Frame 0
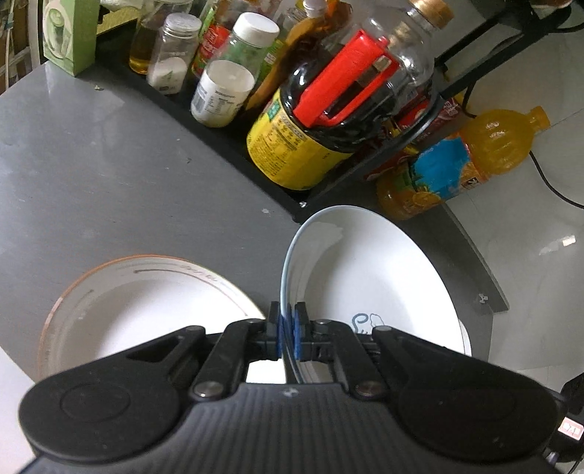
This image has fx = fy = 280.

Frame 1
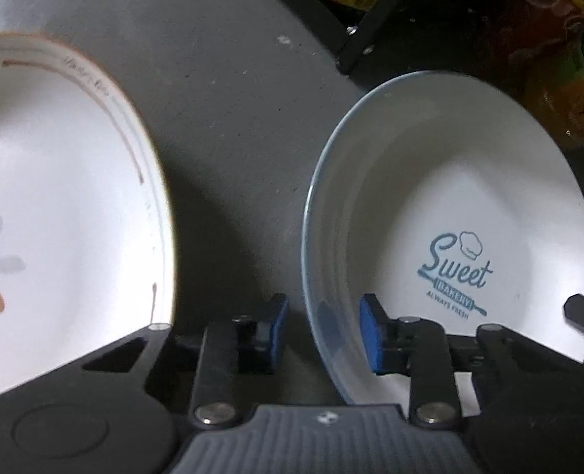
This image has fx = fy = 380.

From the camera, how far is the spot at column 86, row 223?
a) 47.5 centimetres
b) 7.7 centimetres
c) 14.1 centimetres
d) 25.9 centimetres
c
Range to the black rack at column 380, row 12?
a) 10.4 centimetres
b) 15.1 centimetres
b
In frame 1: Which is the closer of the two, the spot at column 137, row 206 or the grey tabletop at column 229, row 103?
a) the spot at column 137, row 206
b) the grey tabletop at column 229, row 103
a
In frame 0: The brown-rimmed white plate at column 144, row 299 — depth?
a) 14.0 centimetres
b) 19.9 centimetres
b
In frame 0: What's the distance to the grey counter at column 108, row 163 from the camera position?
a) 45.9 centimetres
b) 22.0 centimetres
b
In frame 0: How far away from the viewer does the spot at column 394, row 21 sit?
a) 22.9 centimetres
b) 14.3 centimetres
b
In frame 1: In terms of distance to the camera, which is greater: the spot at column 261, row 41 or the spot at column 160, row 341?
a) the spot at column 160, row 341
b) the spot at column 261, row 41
b
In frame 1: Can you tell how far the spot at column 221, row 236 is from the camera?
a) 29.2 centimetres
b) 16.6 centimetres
b
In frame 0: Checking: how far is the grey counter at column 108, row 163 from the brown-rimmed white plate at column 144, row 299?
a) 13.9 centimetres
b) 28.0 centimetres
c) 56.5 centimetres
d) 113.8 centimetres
a
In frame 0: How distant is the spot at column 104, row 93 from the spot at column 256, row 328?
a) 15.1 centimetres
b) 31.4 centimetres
b
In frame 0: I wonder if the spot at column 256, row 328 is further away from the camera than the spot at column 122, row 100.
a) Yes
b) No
b
